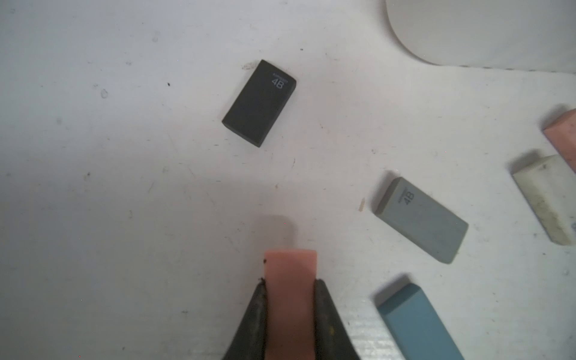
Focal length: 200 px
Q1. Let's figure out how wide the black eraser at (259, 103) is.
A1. Something like 0.026 m.

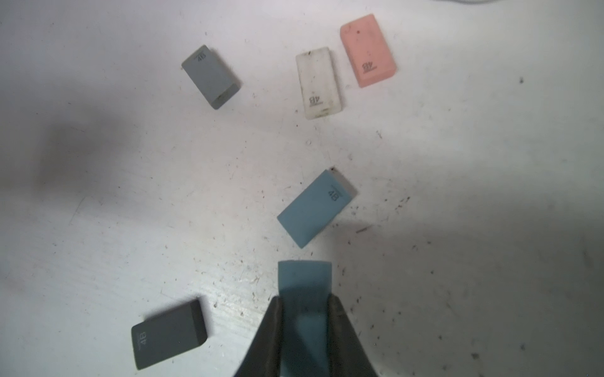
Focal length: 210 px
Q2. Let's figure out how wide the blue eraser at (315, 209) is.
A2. Something like 0.025 m.

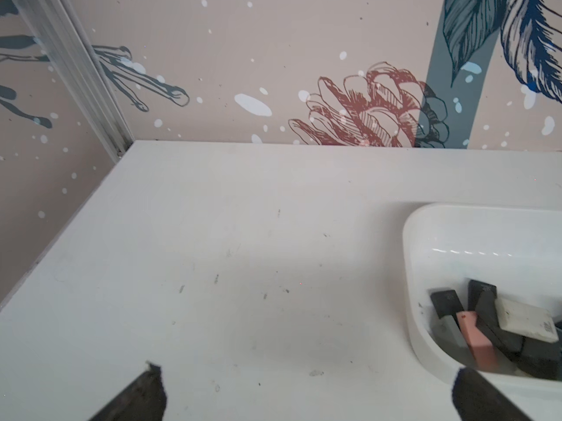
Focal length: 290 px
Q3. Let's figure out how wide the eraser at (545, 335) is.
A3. Something like 0.028 m.

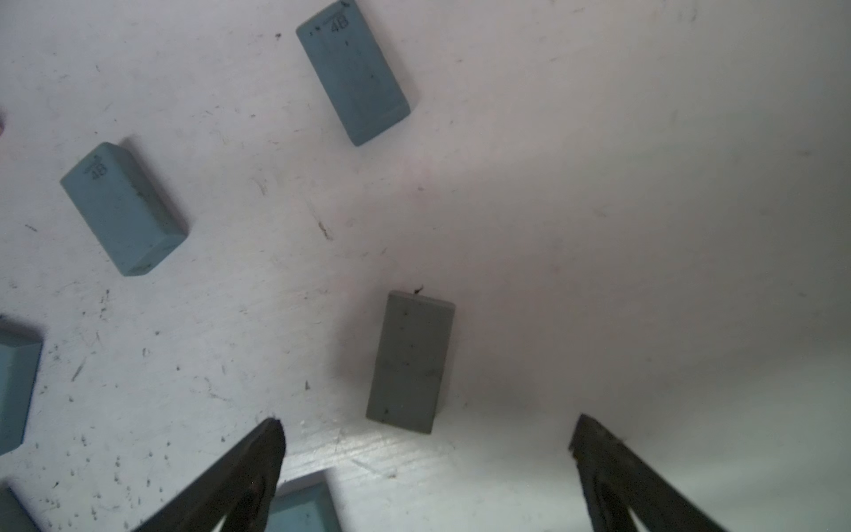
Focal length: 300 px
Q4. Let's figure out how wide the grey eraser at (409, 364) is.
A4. Something like 0.026 m.

